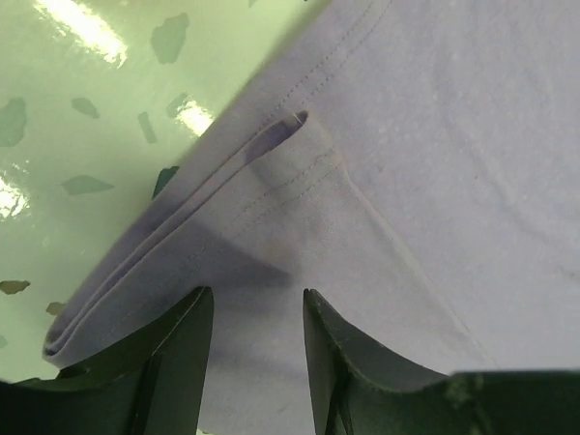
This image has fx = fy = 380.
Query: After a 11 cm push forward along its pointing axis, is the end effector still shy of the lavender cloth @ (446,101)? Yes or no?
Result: No
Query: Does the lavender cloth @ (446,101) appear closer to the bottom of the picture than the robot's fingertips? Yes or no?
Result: No
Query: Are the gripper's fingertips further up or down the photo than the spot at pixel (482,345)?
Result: Up
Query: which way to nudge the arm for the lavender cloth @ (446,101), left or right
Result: Right
